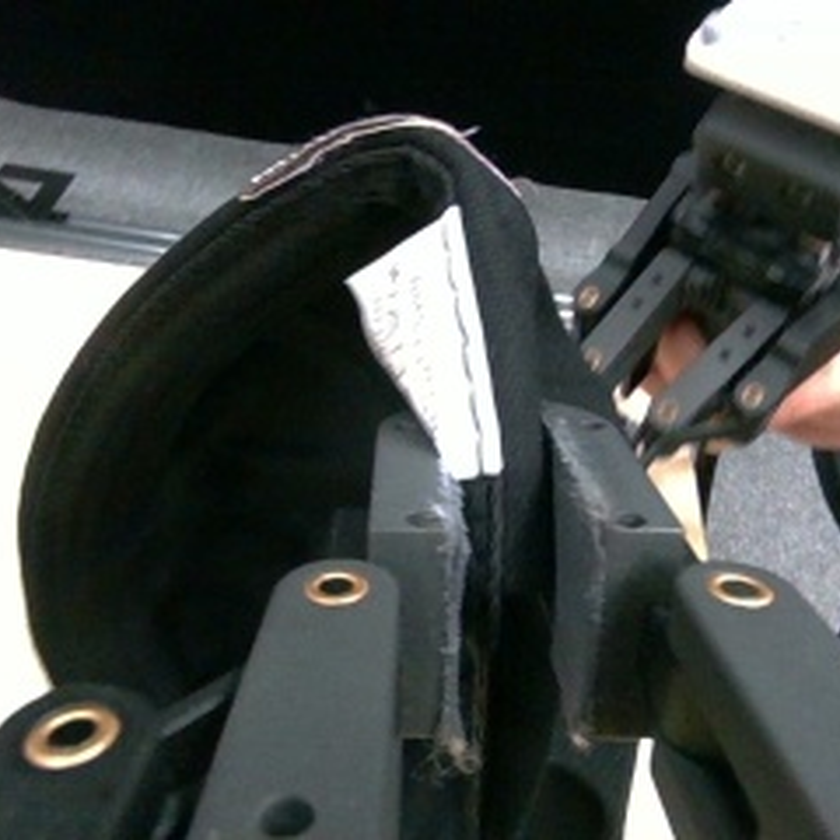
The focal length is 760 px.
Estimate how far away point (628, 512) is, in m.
0.081
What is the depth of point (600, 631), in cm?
8.0
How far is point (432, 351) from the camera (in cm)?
9.4
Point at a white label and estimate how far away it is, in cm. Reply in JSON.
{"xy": [414, 288], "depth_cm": 9.5}
